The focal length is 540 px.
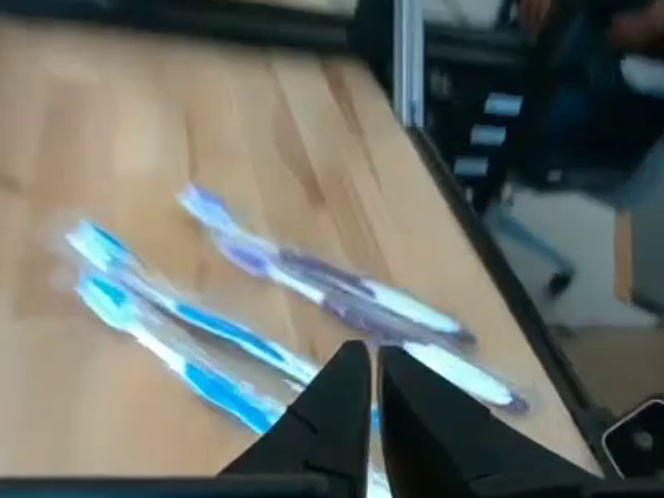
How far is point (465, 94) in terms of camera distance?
59.1cm

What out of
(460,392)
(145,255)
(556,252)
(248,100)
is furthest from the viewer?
(556,252)

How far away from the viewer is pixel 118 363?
0.242 m

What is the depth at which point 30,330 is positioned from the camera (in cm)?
24.3

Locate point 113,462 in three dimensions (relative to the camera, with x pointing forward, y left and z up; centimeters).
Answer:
(21.1, 8.8, -8.6)

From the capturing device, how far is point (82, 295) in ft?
0.862

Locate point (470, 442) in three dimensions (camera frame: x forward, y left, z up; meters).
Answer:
(0.066, -0.017, -0.024)

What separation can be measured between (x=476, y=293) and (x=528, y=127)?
0.379 metres

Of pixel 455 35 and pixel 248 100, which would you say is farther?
pixel 455 35

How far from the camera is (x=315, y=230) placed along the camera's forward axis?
0.341m

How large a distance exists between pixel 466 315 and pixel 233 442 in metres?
0.160

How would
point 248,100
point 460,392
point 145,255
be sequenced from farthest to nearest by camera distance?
point 248,100, point 145,255, point 460,392

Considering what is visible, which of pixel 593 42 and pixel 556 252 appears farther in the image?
pixel 556 252

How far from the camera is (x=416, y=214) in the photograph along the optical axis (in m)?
0.382

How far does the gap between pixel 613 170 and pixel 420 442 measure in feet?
4.251

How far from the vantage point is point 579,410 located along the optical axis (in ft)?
0.945

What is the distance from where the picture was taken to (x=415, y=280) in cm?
33.3

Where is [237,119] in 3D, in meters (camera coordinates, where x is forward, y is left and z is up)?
(0.409, 0.071, 0.097)

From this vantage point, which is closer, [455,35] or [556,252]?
[455,35]

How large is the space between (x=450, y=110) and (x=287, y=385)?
433 millimetres

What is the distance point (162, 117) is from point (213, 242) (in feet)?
0.421

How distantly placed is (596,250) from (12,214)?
1.917 meters

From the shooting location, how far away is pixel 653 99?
1.051 m
